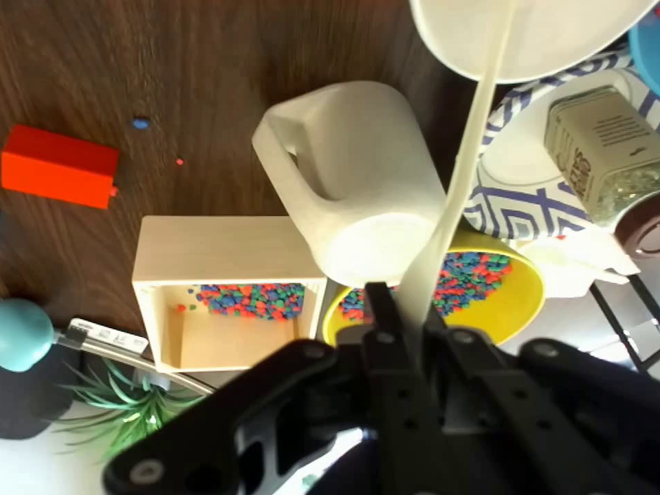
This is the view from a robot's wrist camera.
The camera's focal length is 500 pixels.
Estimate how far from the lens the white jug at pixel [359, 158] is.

27.0 cm.

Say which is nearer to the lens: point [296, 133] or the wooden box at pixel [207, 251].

Point [296, 133].

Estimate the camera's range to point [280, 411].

10.3 cm.

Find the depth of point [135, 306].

47.6 cm.

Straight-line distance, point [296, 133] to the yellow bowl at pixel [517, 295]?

26.6 cm.

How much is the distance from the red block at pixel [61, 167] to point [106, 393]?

119.2 cm.

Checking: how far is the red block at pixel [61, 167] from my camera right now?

29.9 cm.

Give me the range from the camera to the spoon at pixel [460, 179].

17.5 cm.

